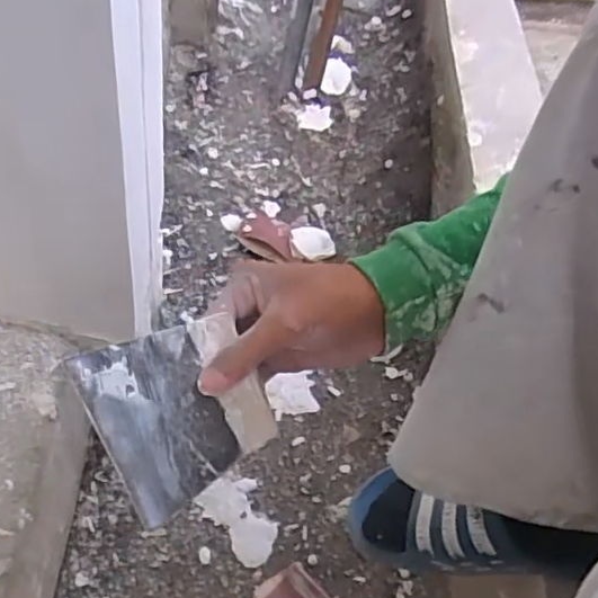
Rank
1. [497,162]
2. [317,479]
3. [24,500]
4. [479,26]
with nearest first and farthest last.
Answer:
[24,500] → [317,479] → [497,162] → [479,26]

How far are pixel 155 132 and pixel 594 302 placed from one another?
532 millimetres

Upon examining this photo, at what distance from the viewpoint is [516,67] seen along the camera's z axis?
110.6cm

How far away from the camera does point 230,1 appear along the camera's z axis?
136.9 cm

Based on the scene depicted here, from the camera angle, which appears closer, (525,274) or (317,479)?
(525,274)

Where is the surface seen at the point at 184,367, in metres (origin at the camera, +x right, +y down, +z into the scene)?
(-0.068, 0.041, 0.383)

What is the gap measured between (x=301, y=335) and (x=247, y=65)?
3.337 feet

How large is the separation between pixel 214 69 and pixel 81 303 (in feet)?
2.443

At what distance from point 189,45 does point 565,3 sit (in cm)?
178.5

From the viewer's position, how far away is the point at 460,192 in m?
0.983

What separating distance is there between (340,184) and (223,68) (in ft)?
1.074

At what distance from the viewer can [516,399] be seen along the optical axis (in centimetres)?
40.6

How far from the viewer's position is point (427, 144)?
3.865 feet

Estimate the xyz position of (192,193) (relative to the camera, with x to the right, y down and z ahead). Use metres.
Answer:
(-0.181, -0.168, 1.122)

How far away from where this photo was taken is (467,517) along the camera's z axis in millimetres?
552

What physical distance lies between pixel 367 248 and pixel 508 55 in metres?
0.335

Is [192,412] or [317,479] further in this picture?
[317,479]

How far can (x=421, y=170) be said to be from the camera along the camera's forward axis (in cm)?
116.8

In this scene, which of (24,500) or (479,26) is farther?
(479,26)

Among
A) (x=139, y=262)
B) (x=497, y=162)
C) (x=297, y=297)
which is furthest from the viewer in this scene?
(x=497, y=162)

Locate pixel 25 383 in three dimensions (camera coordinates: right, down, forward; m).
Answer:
(-0.287, 0.087, 0.659)

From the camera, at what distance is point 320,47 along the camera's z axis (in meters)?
1.218

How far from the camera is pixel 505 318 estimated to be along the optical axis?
1.247 ft
